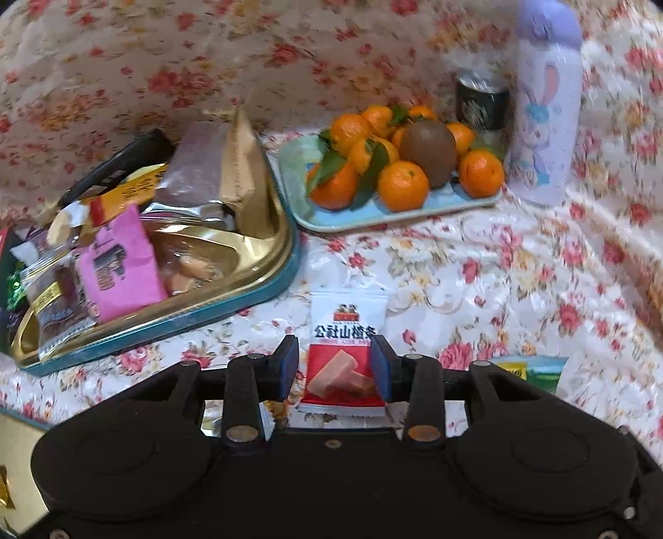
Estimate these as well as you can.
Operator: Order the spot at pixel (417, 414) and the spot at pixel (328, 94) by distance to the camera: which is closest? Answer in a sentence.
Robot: The spot at pixel (417, 414) is nearer.
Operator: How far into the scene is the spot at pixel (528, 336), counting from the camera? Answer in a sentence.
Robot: That's 18.2 centimetres.
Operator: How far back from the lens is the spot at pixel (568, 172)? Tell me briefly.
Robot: About 22.3 centimetres from the camera.
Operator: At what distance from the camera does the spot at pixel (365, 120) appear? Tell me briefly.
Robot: Estimated at 26.9 centimetres.
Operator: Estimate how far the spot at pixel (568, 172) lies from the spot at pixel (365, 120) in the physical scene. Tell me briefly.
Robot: 20.7 centimetres
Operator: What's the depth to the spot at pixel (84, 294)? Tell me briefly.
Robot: 17.3 centimetres or so.
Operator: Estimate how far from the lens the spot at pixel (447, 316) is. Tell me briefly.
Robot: About 19.5 centimetres from the camera.
